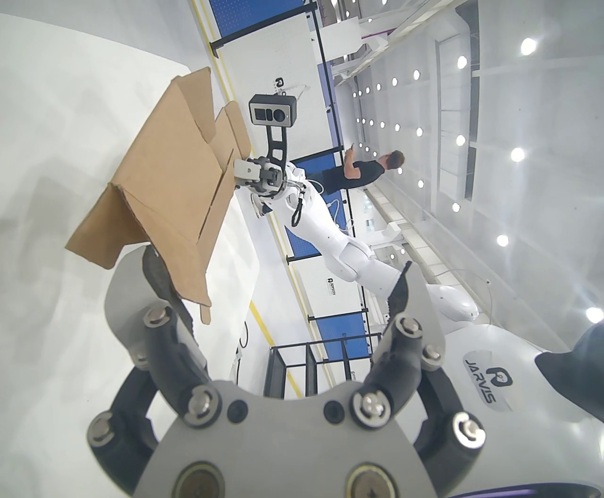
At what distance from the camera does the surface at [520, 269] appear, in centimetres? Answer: Approximately 333 centimetres.
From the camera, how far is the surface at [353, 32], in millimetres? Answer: Approximately 3800 millimetres.
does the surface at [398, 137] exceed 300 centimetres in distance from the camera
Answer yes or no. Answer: Yes.
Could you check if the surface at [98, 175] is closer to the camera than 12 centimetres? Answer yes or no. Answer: No.
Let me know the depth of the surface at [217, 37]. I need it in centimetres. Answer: Approximately 236 centimetres.
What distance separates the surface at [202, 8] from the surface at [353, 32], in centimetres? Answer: Approximately 292 centimetres.
